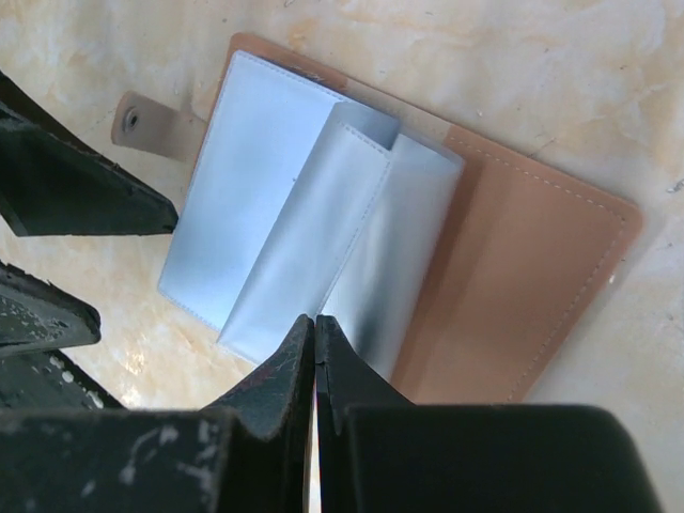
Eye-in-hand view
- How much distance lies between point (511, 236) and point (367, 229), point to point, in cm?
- 4.4 cm
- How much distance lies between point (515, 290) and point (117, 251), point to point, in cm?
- 20.7 cm
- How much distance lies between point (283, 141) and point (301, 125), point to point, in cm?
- 0.8 cm
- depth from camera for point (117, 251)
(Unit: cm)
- 25.0 cm
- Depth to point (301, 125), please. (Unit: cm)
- 15.1 cm
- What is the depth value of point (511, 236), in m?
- 0.141 m
